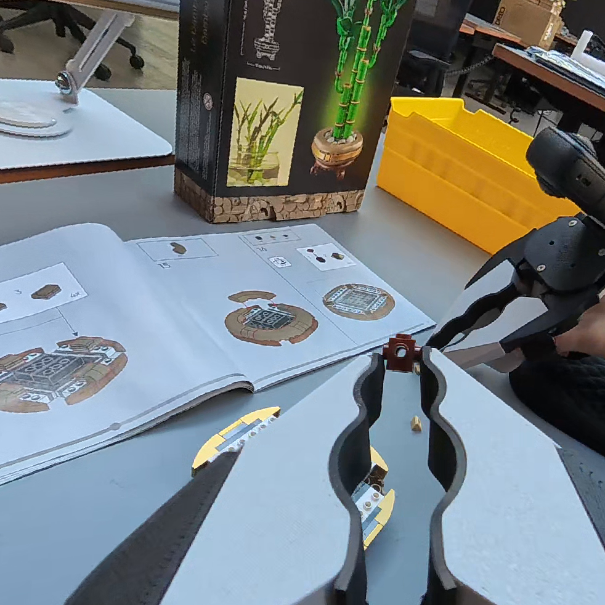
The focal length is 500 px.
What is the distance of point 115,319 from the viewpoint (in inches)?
13.35

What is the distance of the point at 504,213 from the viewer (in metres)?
0.580

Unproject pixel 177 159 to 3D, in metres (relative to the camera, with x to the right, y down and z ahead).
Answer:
(-0.101, -0.119, 0.507)

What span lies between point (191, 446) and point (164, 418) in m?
0.022

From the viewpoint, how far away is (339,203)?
1.889ft

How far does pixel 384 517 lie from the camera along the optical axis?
24.2cm

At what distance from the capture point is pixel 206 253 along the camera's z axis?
448 millimetres

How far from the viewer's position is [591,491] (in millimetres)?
72

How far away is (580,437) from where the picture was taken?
348mm

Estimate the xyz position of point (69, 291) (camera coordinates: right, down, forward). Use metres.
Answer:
(-0.140, -0.002, 0.355)

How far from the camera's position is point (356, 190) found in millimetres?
583

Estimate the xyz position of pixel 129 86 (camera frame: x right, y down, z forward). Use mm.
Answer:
(-784, -1001, 2913)

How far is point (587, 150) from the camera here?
0.285 metres

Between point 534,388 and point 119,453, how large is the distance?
0.972 feet
